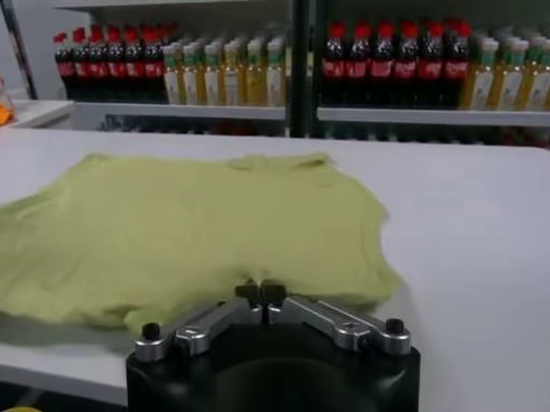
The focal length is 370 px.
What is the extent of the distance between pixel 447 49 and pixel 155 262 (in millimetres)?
1081

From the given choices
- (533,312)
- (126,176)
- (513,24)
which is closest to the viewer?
(533,312)

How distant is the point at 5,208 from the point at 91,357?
0.300 m

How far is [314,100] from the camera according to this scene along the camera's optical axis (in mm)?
1162

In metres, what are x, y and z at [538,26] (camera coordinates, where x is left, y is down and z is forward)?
(-0.874, -0.599, 1.274)

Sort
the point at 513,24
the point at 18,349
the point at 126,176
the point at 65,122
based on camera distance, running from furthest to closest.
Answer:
the point at 513,24 → the point at 65,122 → the point at 126,176 → the point at 18,349

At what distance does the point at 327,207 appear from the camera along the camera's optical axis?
19.73 inches

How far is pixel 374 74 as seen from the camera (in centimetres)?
115.7

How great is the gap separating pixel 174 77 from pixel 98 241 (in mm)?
965

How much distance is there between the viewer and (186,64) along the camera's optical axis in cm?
123.1

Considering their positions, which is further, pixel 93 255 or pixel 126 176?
pixel 126 176

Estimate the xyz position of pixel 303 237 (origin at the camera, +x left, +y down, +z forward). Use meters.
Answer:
(-0.032, 0.038, 0.442)

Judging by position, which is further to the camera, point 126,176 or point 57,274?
point 126,176

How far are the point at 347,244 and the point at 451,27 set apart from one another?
3.267ft

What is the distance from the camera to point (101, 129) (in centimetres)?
151.5

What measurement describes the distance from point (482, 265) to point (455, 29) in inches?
37.46

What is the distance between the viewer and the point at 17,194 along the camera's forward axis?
1.816ft

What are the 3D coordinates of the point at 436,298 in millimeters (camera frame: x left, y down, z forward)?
(-153, 88, 358)

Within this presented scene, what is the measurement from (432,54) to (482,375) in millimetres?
1047

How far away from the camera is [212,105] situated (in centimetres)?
127.2

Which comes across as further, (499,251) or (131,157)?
(131,157)

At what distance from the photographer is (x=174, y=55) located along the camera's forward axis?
1228 millimetres

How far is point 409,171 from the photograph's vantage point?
0.610m
